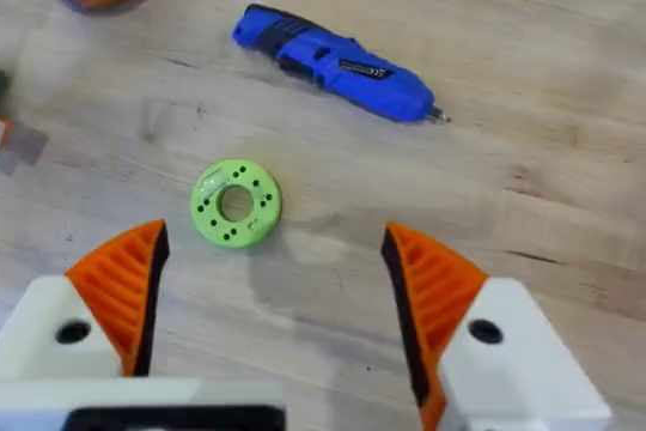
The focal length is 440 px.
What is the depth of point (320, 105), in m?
0.452
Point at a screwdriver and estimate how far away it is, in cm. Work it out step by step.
Location: (335, 62)
Edges: (331, 92), (356, 40)
Size in pixels = √((356 − 331)² + (92 − 40)²) = 58 px
True size ≈ 5.3 cm
Distance from the camera = focal length × true size ÷ size in pixels = 440 × 5.3 ÷ 58 = 40.2 cm
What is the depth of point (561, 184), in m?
0.436
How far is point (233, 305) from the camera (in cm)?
45.9
